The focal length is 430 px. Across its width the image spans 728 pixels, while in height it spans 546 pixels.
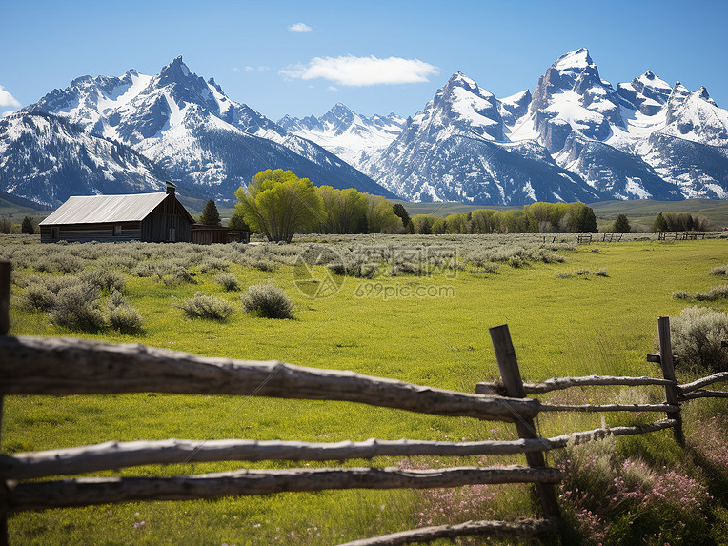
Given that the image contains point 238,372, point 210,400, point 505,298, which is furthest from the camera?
point 505,298

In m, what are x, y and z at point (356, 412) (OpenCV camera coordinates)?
(-0.12, 2.45, 7.55)

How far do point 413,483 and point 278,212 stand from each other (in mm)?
56454

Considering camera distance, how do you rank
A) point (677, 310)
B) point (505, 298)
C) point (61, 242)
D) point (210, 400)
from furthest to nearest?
point (61, 242)
point (505, 298)
point (677, 310)
point (210, 400)

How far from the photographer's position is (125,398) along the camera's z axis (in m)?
7.57

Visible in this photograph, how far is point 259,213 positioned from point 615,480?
2260 inches

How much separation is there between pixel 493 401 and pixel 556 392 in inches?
183

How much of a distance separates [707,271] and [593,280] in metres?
7.35

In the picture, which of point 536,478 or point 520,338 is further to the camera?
point 520,338

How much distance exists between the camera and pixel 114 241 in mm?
44493

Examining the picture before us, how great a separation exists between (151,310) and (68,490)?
1285 centimetres

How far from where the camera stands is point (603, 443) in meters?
5.09

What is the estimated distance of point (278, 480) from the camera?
9.87 ft

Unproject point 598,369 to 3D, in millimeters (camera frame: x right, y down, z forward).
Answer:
(5220, 2137, 9396)

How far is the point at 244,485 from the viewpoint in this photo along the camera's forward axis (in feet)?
9.48

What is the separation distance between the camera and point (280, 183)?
189ft

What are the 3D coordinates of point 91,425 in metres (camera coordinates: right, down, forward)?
(-3.98, 2.23, 6.37)

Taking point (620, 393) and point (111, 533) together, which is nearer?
point (111, 533)

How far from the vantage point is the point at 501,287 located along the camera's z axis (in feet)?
76.9

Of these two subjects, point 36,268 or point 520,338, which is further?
point 36,268

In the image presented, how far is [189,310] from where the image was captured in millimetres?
13776

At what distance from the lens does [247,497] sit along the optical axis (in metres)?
4.95

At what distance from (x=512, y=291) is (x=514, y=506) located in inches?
746
